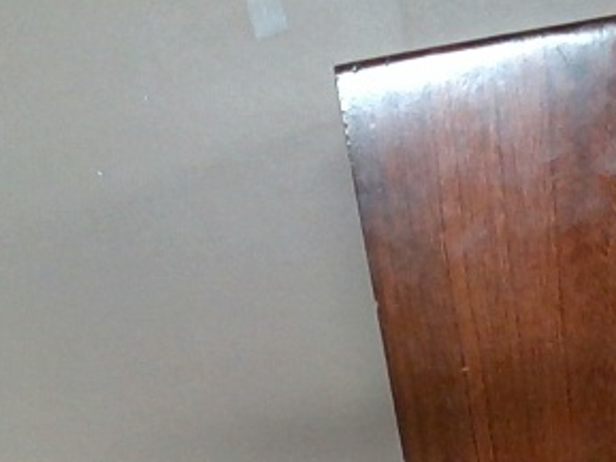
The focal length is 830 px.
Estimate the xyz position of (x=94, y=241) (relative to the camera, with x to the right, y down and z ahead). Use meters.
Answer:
(-0.155, 0.009, 0.632)

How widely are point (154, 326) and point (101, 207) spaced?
95 millimetres

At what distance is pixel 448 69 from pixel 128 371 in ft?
1.20

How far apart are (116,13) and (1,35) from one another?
8.5 centimetres

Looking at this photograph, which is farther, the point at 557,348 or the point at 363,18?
the point at 363,18

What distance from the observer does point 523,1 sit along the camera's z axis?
578 millimetres

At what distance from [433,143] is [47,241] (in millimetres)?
356

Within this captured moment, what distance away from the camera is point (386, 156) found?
0.39m

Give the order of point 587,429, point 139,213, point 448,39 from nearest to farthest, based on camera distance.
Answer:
point 587,429 < point 448,39 < point 139,213

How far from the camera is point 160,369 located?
0.63 m

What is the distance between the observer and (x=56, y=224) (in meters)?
0.64

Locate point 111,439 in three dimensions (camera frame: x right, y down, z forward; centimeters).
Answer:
(-15.0, 16.1, 63.9)

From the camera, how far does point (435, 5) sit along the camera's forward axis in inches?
23.13

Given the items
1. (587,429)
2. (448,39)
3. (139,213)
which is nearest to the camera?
(587,429)

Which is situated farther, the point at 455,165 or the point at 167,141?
the point at 167,141

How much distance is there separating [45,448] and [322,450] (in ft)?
0.71

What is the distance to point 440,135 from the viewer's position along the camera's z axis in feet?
1.27

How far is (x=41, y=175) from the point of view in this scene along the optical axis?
634 mm

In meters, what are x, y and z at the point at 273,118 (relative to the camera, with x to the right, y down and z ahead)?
(-0.023, -0.079, 0.608)

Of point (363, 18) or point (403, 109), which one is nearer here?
point (403, 109)

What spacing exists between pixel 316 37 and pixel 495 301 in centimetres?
28.4

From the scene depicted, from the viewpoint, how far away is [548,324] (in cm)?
38.3

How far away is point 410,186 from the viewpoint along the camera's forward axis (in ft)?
1.28
